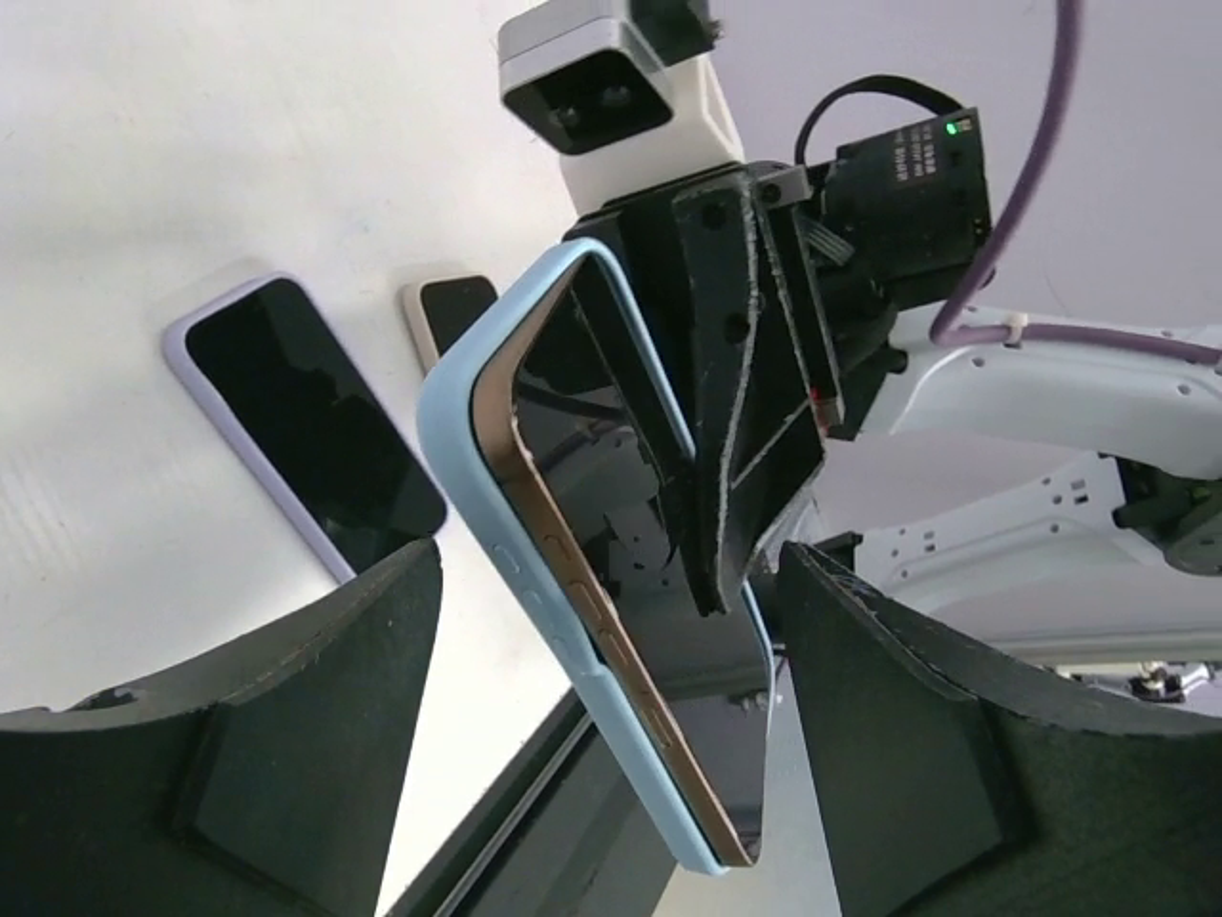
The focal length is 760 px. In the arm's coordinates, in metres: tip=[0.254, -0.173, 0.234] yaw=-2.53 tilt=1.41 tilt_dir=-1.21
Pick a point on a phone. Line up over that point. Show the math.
Phone: at (260, 362)
Spot straight below the gripper: (71, 660)
Gap right in the picture ≈ 0.036 m
Gap up in the picture ≈ 0.131 m
Picture right, in the arm's axes = (cos(yaw), sin(yaw)) = (cos(-2.53), sin(-2.53)) = (-0.819, -0.574)
Picture up, in the arm's axes = (-sin(yaw), cos(yaw)) = (0.574, -0.819)
Move = gap right × picture right + gap up × picture up = 0.036 × (-0.819, -0.574) + 0.131 × (0.574, -0.819) = (0.046, -0.128) m
Target = tip + move = (0.254, -0.173) + (0.046, -0.128) = (0.300, -0.301) m
Length of the move = √(0.046² + (-0.128)²) = 0.136 m
Lined up already (within 0.02 m)? 0.136 ≥ 0.02, so no
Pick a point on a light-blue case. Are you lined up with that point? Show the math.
Light-blue case: at (443, 415)
Spot straight below the gripper: (71, 660)
Gap right in the picture ≈ -0.039 m (as if seen from straight overhead; perspective puts the point's pixel right of the landing spot)
Gap up in the picture ≈ 0.018 m
Picture right, in the arm's axes = (cos(yaw), sin(yaw)) = (cos(-2.53), sin(-2.53)) = (-0.819, -0.574)
Picture up, in the arm's axes = (-sin(yaw), cos(yaw)) = (0.574, -0.819)
Move = gap right × picture right + gap up × picture up = -0.039 × (-0.819, -0.574) + 0.018 × (0.574, -0.819) = (0.042, 0.008) m
Target = tip + move = (0.254, -0.173) + (0.042, 0.008) = (0.296, -0.165) m
Length of the move = √(0.042² + 0.008²) = 0.043 m
Lined up (within 0.02 m)? 0.043 ≥ 0.02, so no
